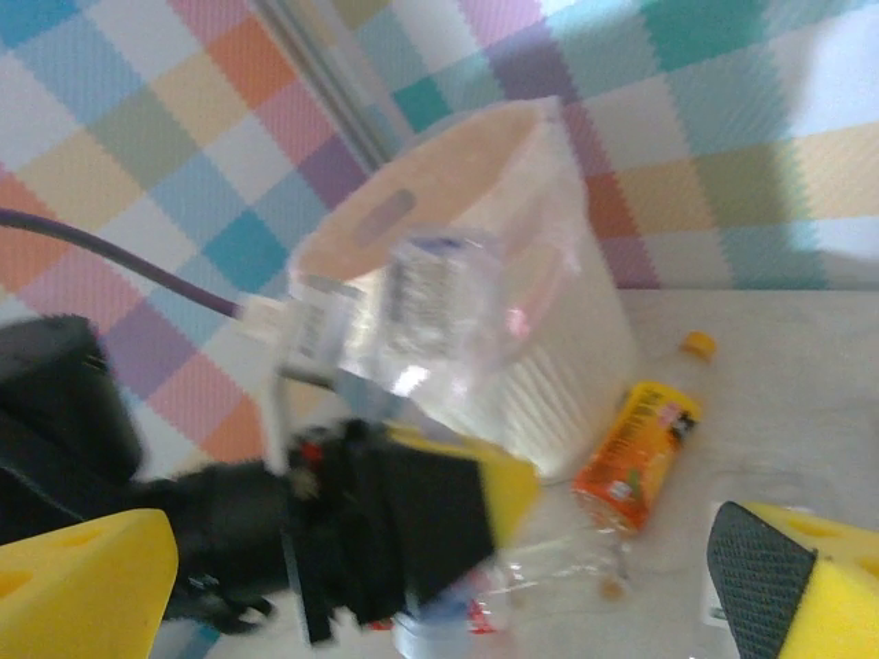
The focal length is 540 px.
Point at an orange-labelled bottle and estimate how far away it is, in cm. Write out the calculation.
Location: (639, 445)
Endpoints: (621, 411), (684, 445)
Apparent size = sqrt((684 - 621)^2 + (445 - 411)^2) = 72 px
True size ≈ 5.9 cm
Distance = focal length * true size / apparent size = 540 * 5.9 / 72 = 44.2 cm
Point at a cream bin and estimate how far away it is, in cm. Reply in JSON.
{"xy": [577, 372], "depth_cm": 46.5}
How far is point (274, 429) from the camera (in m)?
0.206
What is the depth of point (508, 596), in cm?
47.6
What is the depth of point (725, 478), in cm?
44.7
